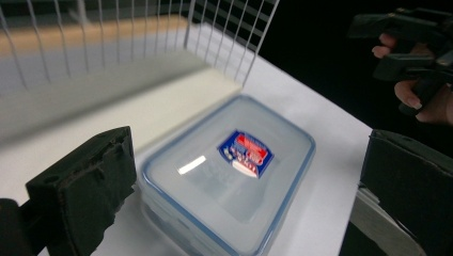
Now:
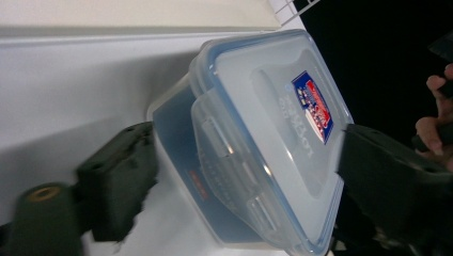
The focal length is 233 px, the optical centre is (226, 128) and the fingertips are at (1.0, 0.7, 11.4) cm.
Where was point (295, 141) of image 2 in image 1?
[222, 189]
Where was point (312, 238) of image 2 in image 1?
[244, 250]
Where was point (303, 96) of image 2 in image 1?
[230, 152]
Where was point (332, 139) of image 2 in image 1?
[272, 167]
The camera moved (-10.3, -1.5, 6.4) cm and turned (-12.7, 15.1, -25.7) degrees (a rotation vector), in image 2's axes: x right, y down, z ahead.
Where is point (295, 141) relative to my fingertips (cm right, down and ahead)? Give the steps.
Match in image 1: (222, 189)
Lens distortion: small
With the camera's turn undone = (222, 189) rotated by (12.7, -15.1, 25.7) degrees = (146, 117)
Disparity in x = 146 − 295 = -149 px
Pixels from centre = 146 − 226 = -80 px
Depth = (focal length × move right − pixels from centre × move ahead) ÷ disparity = (233 × (-10.3) − (-80) × 6.4) ÷ (-149) = (-2399.9 − (-512)) ÷ (-149) = -1887.9 ÷ (-149) = 12.7 cm
Right of the camera = (x − centre x) × depth ÷ focal length = (295 − 226) × 12.7 ÷ 233 = 3.8 cm
Down from the camera = (y − centre y) × depth ÷ focal length = (141 − 128) × 12.7 ÷ 233 = 0.7 cm
Offset = (right, down, depth) − fingertips = (3.8, 0.7, 12.7) − (1.0, 0.7, 11.4) = (2.8, 0.0, 1.3) cm
Between the fingers? maybe
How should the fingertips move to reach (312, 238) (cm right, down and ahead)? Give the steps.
Match in image 1: (244, 250)
Lens distortion: small
With the camera's turn undone = (244, 250) rotated by (12.7, -15.1, 25.7) degrees = (143, 178)
Disparity in x = 143 − 312 = -169 px
Pixels from centre = 143 − 226 = -83 px
Depth = (focal length × move right − pixels from centre × move ahead) ÷ disparity = (233 × (-10.3) − (-83) × 6.4) ÷ (-169) = (-2399.9 − (-531.2)) ÷ (-169) = -1868.7 ÷ (-169) = 11.1 cm
Right of the camera = (x − centre x) × depth ÷ focal length = (312 − 226) × 11.1 ÷ 233 = 4.1 cm
Down from the camera = (y − centre y) × depth ÷ focal length = (238 − 128) × 11.1 ÷ 233 = 5.2 cm
Offset = (right, down, depth) − fingertips = (4.1, 5.2, 11.1) − (1.0, 0.7, 11.4) = (3.1, 4.5, -0.3) cm
Between the fingers? no
